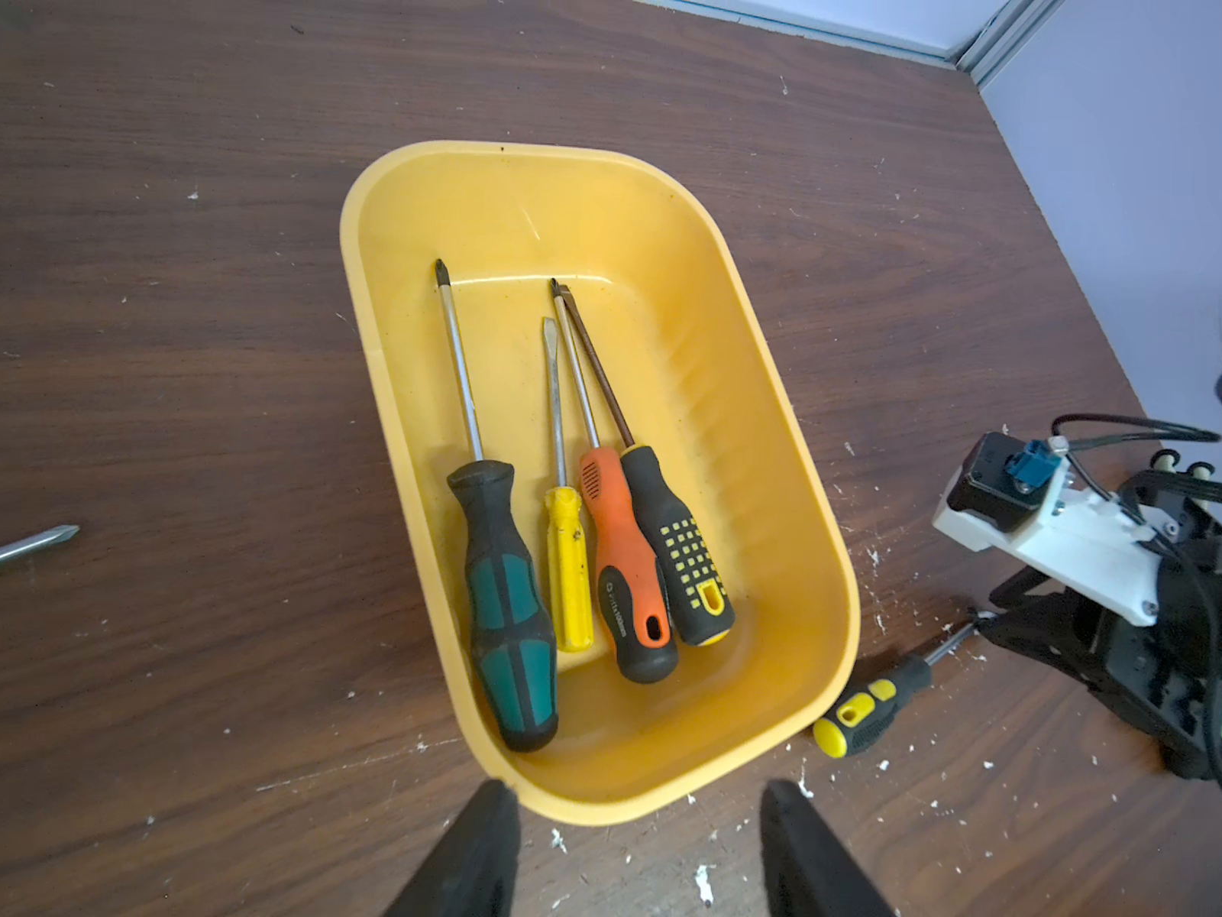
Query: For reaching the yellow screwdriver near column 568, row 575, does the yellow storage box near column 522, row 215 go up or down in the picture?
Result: down
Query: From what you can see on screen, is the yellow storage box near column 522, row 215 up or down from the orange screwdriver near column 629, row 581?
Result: up
